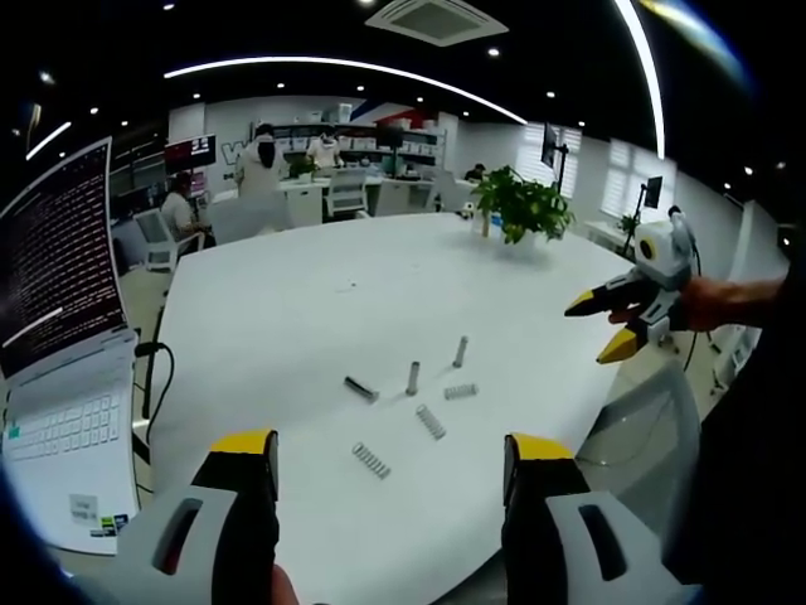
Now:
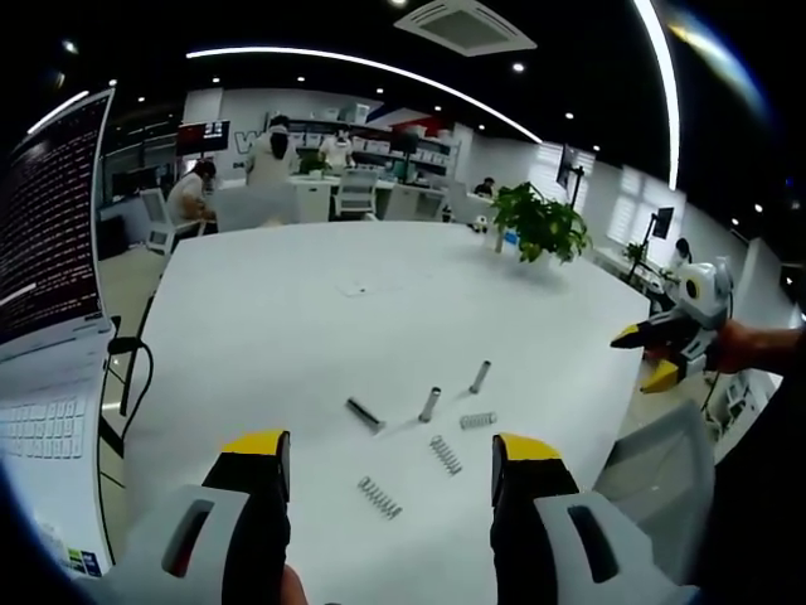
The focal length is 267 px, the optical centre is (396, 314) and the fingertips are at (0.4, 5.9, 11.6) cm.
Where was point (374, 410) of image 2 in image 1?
[369, 384]
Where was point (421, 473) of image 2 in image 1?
[408, 438]
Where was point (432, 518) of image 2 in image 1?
[418, 478]
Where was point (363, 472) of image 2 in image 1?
[357, 438]
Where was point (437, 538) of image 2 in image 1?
[423, 496]
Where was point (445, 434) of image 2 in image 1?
[429, 404]
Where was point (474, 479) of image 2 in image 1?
[456, 445]
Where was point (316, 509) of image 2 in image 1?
[316, 475]
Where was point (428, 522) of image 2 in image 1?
[415, 481]
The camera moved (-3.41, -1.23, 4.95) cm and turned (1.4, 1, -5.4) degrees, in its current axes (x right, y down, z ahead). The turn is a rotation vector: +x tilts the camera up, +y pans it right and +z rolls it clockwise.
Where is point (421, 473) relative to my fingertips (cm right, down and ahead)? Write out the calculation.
In image 1: (408, 438)
Lens distortion: too large to triangulate
Depth by eye ≈ 26.4 cm
Right of the camera ≈ 2.8 cm
Down from the camera ≈ 18.0 cm
Offset = (right, down, depth) - fingertips = (2.8, 18.0, 26.4) - (0.4, 5.9, 11.6) = (2.4, 12.1, 14.8) cm
If I closed now, would that point be between the fingertips? no
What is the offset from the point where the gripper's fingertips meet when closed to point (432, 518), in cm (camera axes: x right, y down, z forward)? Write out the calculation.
In image 1: (418, 478)
Lens distortion: too large to triangulate
Depth by eye ≈ 21.6 cm
Right of the camera ≈ 3.7 cm
Down from the camera ≈ 21.2 cm
Offset = (right, down, depth) - fingertips = (3.7, 21.2, 21.6) - (0.4, 5.9, 11.6) = (3.3, 15.3, 10.0) cm
If I closed now, would that point be between the fingertips? no
